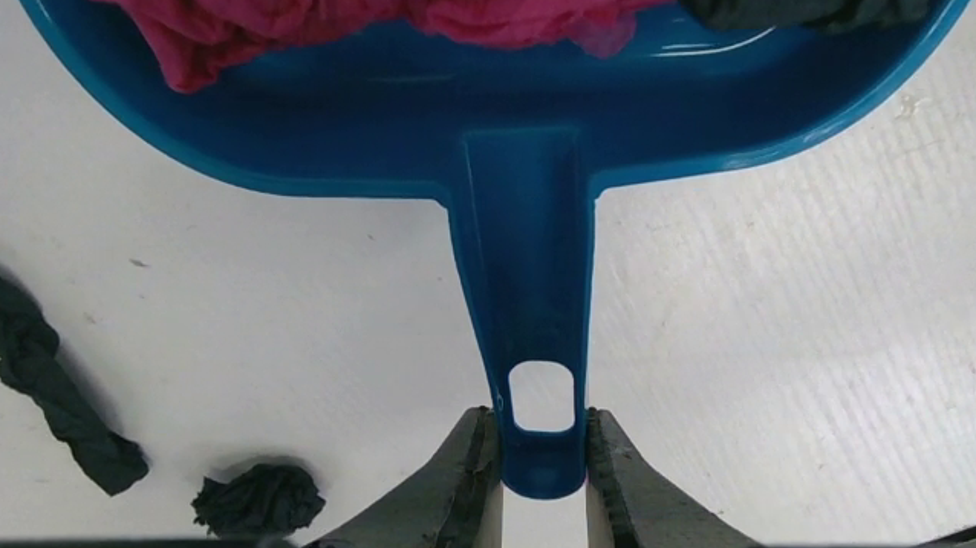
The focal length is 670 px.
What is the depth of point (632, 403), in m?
0.27
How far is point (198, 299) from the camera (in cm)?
25.0
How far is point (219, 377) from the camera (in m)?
0.27
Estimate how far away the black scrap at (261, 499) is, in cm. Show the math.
True span ≈ 5.6 cm
Endpoints: (191, 504), (321, 496)
Span in the image = √((321 - 191)² + (504 - 496)²) = 130 px
Depth = focal length · true span / span in the image = 670 · 5.6 / 130 = 28.9 cm
